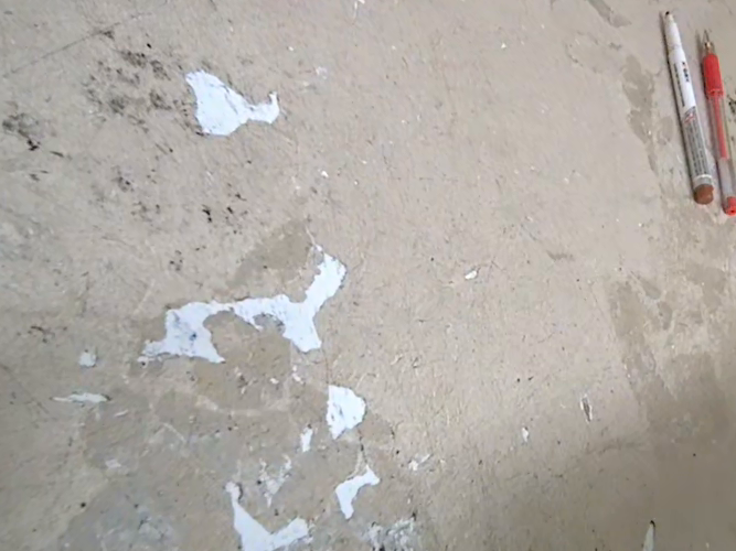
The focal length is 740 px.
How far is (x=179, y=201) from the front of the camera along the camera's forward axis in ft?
0.749

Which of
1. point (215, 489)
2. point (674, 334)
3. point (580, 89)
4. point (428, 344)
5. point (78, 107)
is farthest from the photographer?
point (580, 89)

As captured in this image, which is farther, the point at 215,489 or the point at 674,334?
the point at 674,334

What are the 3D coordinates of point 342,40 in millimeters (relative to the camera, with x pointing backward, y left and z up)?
(-288, 6, 82)

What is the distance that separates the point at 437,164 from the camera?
0.955 ft

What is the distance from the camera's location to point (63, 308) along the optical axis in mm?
201

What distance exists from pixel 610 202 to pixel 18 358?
0.257m

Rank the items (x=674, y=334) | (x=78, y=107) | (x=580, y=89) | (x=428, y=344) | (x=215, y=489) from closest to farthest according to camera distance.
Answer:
(x=215, y=489)
(x=78, y=107)
(x=428, y=344)
(x=674, y=334)
(x=580, y=89)

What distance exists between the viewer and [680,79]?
42.4 centimetres

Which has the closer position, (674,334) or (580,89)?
(674,334)

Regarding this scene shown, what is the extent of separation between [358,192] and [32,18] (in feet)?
0.332

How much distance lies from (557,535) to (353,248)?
0.119 m

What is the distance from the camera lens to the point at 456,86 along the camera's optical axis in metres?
0.315

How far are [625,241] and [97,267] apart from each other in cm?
23.5

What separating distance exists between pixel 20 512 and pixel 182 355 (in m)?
0.051

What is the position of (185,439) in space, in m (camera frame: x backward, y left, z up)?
(-0.203, 0.044, -0.040)

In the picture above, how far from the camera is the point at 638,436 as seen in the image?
11.67 inches

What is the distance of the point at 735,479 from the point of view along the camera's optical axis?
32.2 centimetres

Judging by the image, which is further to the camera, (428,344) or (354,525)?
(428,344)

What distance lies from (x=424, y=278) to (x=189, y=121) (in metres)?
0.088

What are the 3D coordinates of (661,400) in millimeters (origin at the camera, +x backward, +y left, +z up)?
(-313, -133, -53)

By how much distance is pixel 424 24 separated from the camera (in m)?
0.318

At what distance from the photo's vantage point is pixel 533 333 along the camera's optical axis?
0.285 meters
